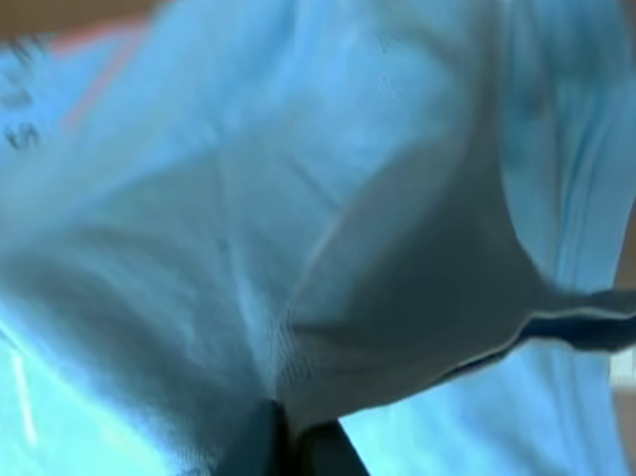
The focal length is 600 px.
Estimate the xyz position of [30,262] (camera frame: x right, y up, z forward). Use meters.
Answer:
(-0.148, -0.012, 0.302)

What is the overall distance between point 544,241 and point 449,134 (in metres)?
0.06

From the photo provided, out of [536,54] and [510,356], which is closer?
[536,54]

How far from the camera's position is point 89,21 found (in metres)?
0.26

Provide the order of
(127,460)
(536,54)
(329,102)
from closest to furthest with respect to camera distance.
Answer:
(536,54), (329,102), (127,460)

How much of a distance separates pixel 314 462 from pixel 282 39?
19.4cm

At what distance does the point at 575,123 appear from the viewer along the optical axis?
219mm

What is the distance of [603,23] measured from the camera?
20.6cm

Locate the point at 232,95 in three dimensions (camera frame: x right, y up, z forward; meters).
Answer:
(-0.036, 0.060, 0.249)

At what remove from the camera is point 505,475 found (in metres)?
0.28

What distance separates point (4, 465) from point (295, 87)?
0.32m

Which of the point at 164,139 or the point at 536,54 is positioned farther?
the point at 164,139

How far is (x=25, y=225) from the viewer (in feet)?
0.99

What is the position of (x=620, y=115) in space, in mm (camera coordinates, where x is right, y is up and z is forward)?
(106, 43, 215)

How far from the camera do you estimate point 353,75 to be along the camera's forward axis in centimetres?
22.9

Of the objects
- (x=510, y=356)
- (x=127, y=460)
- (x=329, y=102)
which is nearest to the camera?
(x=329, y=102)

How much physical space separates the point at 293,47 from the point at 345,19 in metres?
0.02

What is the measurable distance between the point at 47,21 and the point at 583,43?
0.23 metres

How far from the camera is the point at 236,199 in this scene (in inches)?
10.40

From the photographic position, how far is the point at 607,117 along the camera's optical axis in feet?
0.71

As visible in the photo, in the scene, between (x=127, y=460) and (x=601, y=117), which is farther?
(x=127, y=460)

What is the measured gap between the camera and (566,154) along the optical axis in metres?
0.22

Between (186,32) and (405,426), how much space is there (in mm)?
200
